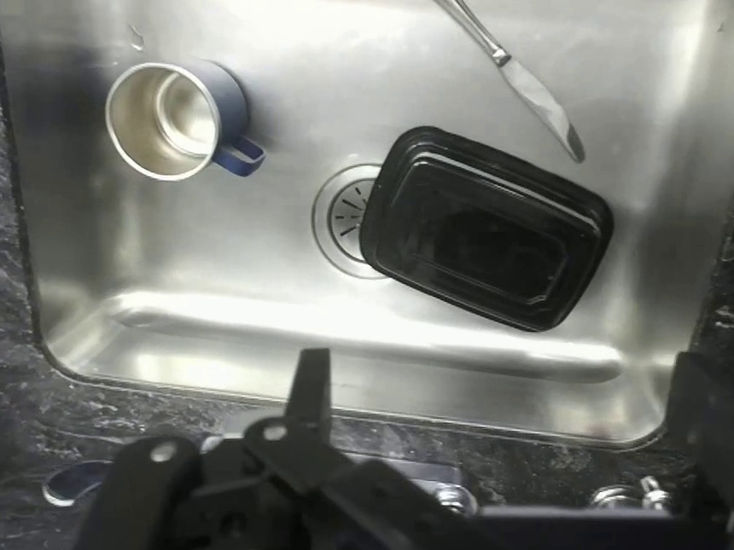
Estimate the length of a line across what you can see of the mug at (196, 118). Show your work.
Real size ≈ 11.4 cm
Opposite edges: (106, 125), (248, 115)
Size in the image = sqrt((248 - 106)^2 + (125 - 115)^2) = 142 px
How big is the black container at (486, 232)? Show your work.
Real size ≈ 21.5 cm
Opposite edges: (373, 184), (592, 275)
Size in the image = sqrt((592 - 373)^2 + (275 - 184)^2) = 237 px
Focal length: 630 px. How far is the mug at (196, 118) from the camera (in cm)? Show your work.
Depth = focal length * real size / size in the image = 630 * 11.4 / 142 = 50.6 cm
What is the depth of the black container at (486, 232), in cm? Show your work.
Depth = focal length * real size / size in the image = 630 * 21.5 / 237 = 57.2 cm
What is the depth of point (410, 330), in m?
0.64
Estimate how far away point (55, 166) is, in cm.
53.5
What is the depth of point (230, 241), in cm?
62.4
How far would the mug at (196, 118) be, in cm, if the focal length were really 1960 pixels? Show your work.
Depth = focal length * real size / size in the image = 1960 * 11.4 / 142 = 157.4 cm
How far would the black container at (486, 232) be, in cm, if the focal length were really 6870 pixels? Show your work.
Depth = focal length * real size / size in the image = 6870 * 21.5 / 237 = 623.2 cm
